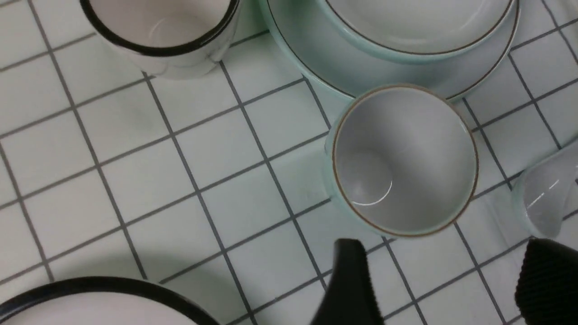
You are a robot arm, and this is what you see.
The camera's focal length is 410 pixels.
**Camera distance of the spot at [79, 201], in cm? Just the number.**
24.5

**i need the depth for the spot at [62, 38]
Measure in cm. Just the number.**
25.7

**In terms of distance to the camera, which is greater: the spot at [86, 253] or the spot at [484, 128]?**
spot at [484, 128]

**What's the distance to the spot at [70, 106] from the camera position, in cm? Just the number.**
25.2

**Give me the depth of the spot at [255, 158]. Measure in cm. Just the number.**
26.0

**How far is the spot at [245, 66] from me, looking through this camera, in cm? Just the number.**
26.9

